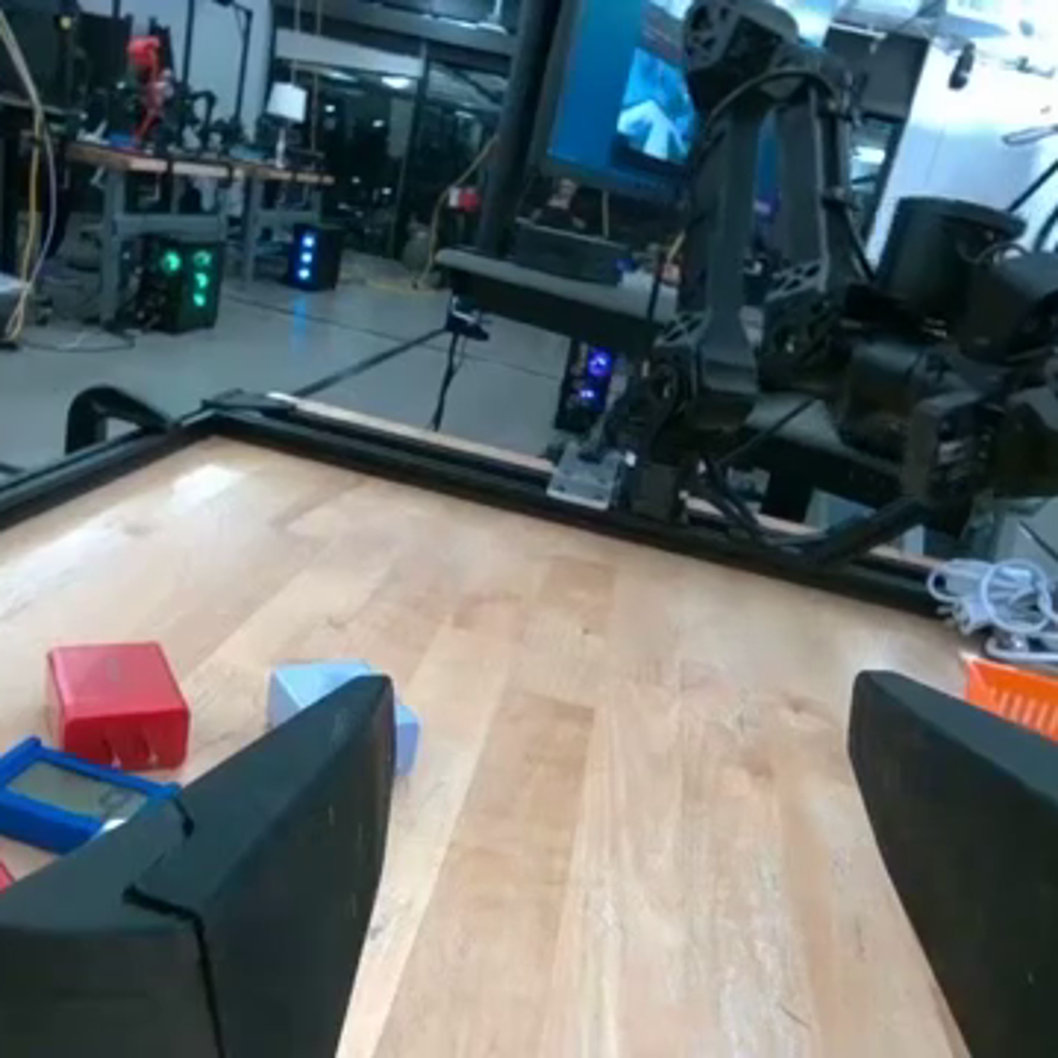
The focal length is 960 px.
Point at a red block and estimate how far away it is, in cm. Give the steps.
Location: (116, 700)
Edge pixels: (48, 706), (186, 706)
Apparent size = 186 - 48 = 138 px
Real size ≈ 5.1 cm
Distance from the camera = focal length * real size / apparent size = 960 * 5.1 / 138 = 35.5 cm
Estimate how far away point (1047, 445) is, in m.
0.478
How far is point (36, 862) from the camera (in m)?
0.315
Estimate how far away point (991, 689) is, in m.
0.490
